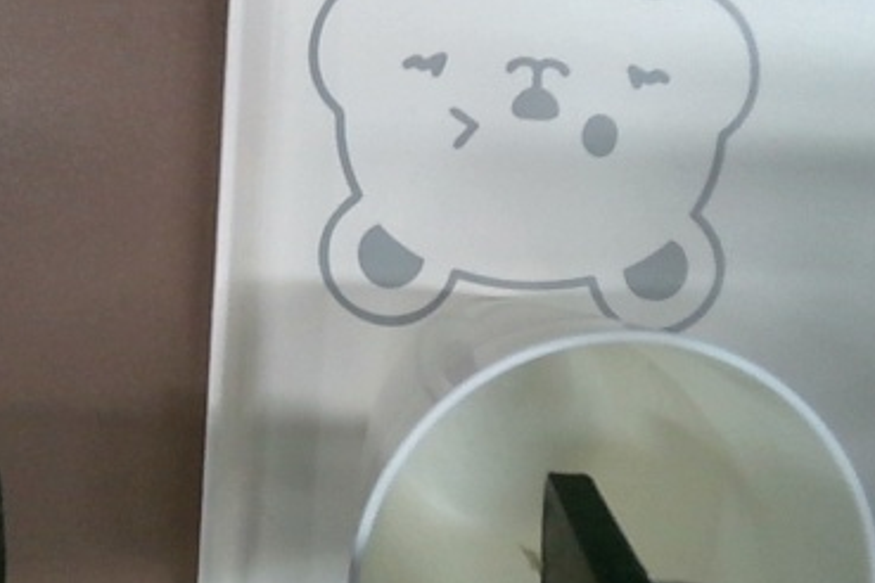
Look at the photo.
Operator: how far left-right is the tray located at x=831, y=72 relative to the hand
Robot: Right 127 millimetres.
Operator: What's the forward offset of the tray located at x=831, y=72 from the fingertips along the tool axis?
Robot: 56 millimetres.
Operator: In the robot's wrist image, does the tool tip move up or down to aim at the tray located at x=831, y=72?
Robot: Up.
